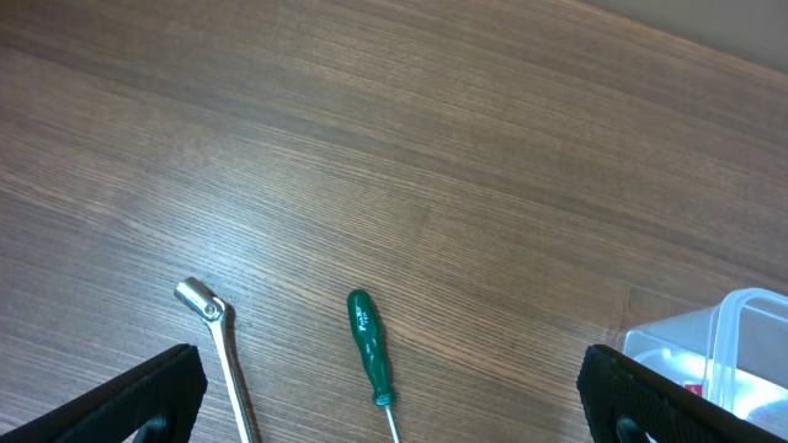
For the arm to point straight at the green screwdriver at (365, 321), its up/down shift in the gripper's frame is 9.8 cm down.
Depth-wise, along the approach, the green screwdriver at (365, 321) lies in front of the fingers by 13.3 cm.
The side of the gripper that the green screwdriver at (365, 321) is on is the left.
